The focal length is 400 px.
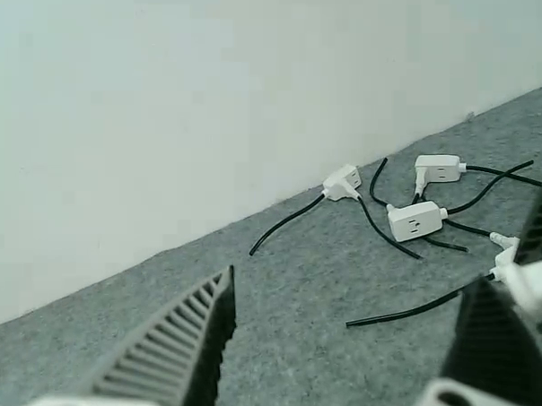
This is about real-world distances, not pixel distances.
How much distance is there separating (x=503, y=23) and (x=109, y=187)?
0.58 metres

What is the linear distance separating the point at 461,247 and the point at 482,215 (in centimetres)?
5.1

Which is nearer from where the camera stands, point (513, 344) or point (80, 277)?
point (513, 344)

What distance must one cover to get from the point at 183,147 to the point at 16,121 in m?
0.18

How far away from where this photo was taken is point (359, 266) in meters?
0.41

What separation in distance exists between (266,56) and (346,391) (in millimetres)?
381

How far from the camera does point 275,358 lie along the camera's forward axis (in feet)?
1.19

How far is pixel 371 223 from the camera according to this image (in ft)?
1.50

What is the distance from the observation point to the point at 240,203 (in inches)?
22.44

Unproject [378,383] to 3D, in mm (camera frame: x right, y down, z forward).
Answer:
(81, 137, 306)

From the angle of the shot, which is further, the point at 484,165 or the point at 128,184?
the point at 128,184

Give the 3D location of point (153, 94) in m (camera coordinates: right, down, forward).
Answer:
(-0.138, -0.128, 0.482)

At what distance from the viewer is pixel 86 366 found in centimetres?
45.1

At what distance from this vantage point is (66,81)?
1.483 feet

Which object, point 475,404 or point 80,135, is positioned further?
point 80,135

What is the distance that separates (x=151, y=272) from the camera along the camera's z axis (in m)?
0.56

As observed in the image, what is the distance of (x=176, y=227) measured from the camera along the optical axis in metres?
0.56

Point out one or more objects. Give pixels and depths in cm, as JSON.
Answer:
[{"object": "pale wall", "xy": [170, 98], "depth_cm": 48.9}]
